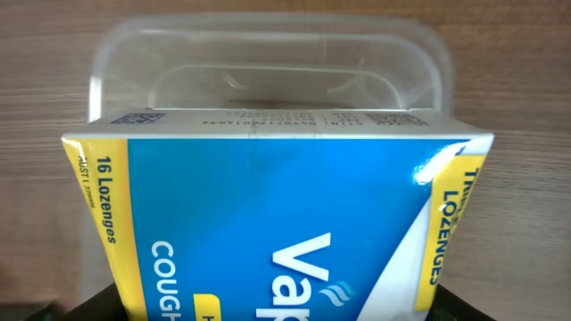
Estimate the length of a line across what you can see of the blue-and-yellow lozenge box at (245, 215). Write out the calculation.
Real span ≈ 7.7 cm
Opposite edges: (93, 215), (461, 215)
Apparent span = 461 - 93 = 368 px
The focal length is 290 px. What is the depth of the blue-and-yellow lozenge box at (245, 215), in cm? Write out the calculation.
Distance from the camera = focal length * real span / apparent span = 290 * 7.7 / 368 = 6.1 cm
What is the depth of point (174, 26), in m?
0.216
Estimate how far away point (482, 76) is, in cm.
19.1
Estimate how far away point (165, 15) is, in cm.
21.6
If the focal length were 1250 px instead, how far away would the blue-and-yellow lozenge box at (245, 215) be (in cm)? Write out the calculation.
Distance from the camera = focal length * real span / apparent span = 1250 * 7.7 / 368 = 26.2 cm
